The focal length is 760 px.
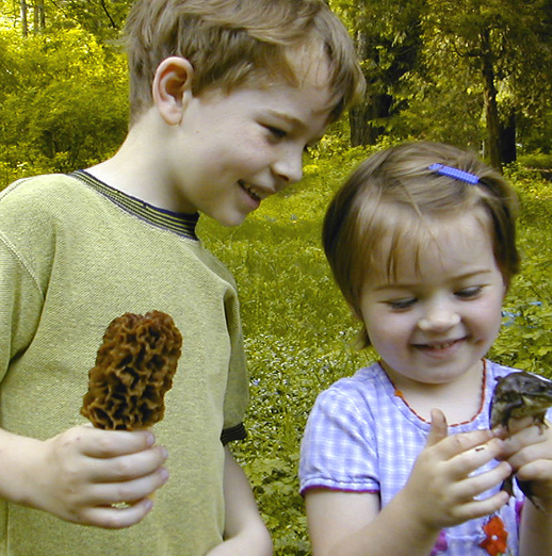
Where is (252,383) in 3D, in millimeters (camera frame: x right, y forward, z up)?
(-141, 4498, -627)

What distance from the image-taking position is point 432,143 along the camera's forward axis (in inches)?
75.2

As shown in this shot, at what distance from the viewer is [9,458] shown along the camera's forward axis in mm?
1162

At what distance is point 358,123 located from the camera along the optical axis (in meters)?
19.3

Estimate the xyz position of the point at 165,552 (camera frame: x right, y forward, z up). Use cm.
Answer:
(-21, 145, -52)

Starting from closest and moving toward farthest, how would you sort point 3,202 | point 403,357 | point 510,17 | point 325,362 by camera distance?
point 3,202, point 403,357, point 325,362, point 510,17

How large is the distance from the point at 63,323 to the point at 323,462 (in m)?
0.62

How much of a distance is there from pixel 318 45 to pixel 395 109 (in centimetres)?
2056

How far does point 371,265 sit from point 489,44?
15833 mm

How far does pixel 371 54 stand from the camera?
1957cm

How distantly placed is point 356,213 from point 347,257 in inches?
4.0

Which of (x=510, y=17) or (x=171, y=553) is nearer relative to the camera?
(x=171, y=553)

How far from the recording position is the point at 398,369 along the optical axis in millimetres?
1664

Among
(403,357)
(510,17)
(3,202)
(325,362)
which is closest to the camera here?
(3,202)

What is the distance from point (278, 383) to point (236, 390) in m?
2.60

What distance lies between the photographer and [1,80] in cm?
1481

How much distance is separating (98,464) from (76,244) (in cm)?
51

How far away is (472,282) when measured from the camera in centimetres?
161

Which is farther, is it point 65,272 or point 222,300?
point 222,300

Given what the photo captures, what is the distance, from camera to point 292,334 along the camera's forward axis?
17.7 ft

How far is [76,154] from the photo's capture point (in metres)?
13.9

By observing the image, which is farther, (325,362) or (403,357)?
(325,362)

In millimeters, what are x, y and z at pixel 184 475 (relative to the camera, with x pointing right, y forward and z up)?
(-177, 1480, -385)
